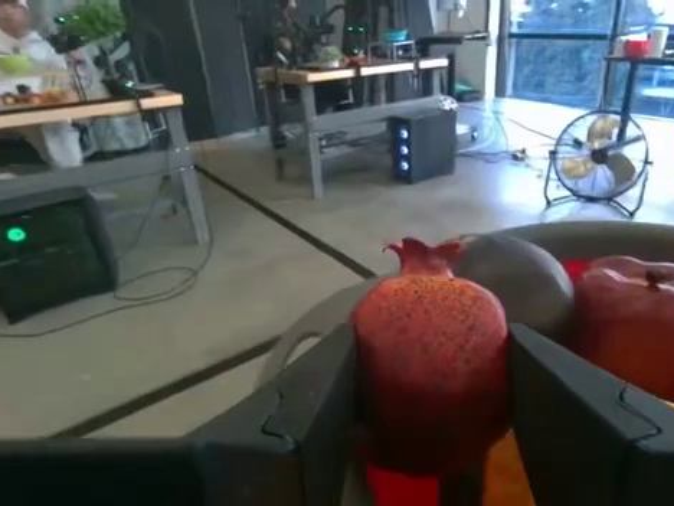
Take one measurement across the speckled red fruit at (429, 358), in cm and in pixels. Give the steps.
Actual size ≈ 5.2 cm
Opposite edges: (426, 245), (433, 474)
Apparent size = √((433 − 426)² + (474 − 245)²) = 229 px
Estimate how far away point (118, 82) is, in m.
2.509
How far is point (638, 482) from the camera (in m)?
0.056
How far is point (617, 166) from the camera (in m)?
2.949
